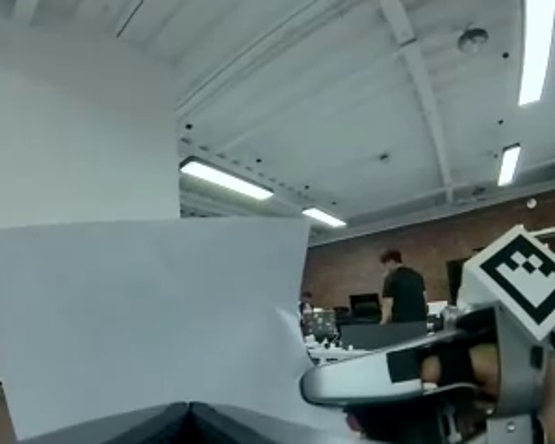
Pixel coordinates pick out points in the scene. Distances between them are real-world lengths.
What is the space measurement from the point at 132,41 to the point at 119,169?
99.5 cm

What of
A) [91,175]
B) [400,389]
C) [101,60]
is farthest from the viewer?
[101,60]

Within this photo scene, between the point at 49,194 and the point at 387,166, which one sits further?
the point at 387,166

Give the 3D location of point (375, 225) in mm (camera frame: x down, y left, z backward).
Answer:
(45, -1860, -5476)

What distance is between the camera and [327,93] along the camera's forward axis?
8.001ft

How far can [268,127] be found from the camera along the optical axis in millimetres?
2756

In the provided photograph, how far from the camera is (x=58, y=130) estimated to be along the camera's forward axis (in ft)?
3.218

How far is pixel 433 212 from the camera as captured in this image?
201.70 inches

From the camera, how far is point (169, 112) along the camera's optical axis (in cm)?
161.3

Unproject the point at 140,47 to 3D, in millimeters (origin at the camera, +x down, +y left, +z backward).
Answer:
(-1186, 810, -1574)

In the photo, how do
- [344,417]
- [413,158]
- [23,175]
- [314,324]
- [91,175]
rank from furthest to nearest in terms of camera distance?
[413,158] → [314,324] → [91,175] → [23,175] → [344,417]

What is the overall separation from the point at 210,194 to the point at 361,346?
2.706 meters

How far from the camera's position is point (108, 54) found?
1.336 metres

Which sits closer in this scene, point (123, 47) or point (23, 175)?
point (23, 175)

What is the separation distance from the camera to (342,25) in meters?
1.789

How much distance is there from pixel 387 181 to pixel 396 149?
867 mm

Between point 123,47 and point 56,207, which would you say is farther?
point 123,47

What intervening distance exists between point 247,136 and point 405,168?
2370 mm

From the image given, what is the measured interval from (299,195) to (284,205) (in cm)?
27.2

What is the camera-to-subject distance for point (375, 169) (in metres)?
3.941

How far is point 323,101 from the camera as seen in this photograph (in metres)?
2.519

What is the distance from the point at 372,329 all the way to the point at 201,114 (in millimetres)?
2465

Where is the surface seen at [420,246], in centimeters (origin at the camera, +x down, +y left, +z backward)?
(37.4, -259.3, -511.9)
